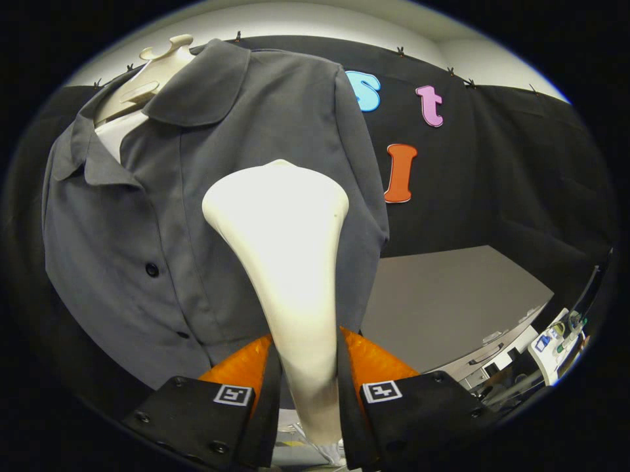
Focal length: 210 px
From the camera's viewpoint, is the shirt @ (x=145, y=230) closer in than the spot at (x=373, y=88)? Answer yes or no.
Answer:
yes
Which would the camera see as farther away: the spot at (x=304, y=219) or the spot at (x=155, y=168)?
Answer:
the spot at (x=155, y=168)
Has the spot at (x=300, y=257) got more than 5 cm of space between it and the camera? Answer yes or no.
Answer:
yes
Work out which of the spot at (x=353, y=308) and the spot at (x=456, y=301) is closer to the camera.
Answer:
the spot at (x=353, y=308)
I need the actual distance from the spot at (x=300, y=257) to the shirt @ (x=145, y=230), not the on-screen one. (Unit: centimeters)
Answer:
around 16.3 cm
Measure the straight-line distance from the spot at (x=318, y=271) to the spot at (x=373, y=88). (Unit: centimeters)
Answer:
around 109.7 cm
